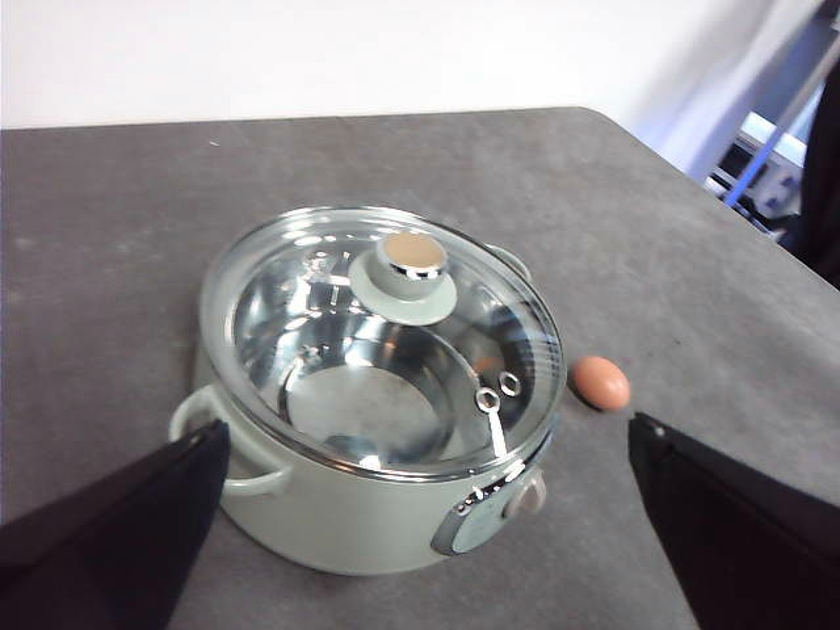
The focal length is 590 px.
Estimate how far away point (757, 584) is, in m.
0.091
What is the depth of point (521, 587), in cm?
43.0
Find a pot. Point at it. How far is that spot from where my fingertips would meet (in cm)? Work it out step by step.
Where the fingertips would meet: at (429, 436), depth ≈ 13.3 cm
Pot: at (356, 526), depth ≈ 33.8 cm
Forward = object depth - fingertip depth = 33.8 - 13.3 = 20.5 cm
Right of the fingertips ≈ -4.2 cm
Down from the fingertips ≈ 9.3 cm
Total distance = √(forward² + right² + down²) = √(20.5² + (-4.2)² + 9.3²) = 22.9 cm
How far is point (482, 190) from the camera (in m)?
0.839
